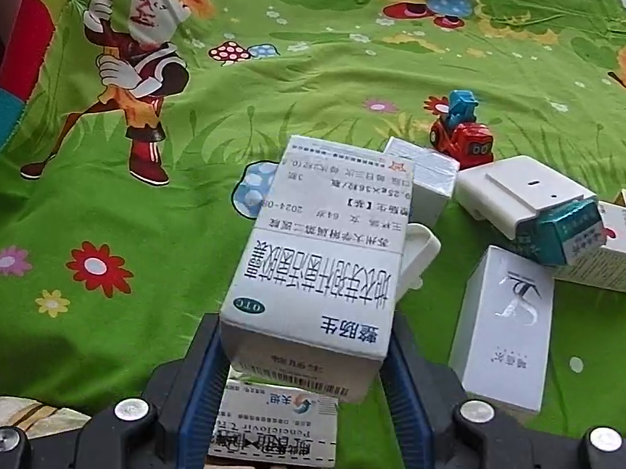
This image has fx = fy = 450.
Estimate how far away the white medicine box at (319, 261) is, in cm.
11.8
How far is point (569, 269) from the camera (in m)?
0.234
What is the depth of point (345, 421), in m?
0.191
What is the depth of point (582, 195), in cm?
20.8
